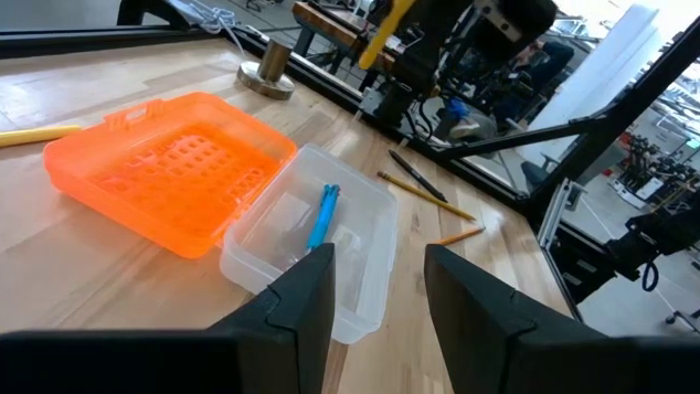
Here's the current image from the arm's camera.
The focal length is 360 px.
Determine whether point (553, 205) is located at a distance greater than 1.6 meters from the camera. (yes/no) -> no
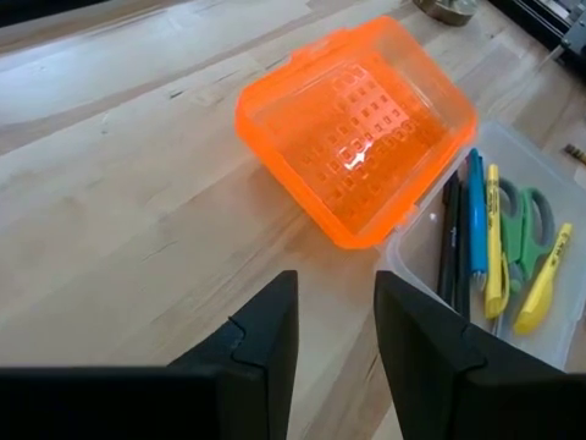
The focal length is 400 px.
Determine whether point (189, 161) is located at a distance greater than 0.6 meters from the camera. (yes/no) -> no
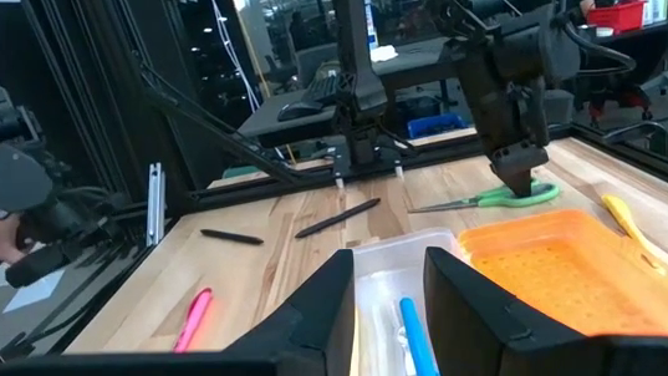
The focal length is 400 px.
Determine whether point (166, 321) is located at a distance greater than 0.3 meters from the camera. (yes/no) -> yes
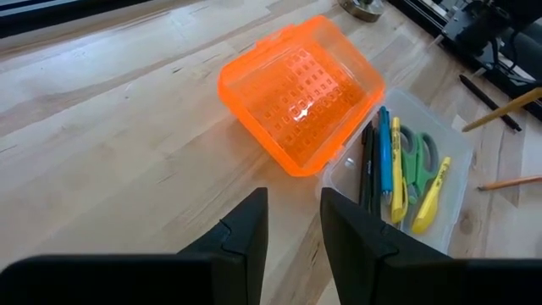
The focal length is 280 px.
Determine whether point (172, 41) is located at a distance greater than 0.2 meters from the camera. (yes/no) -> yes
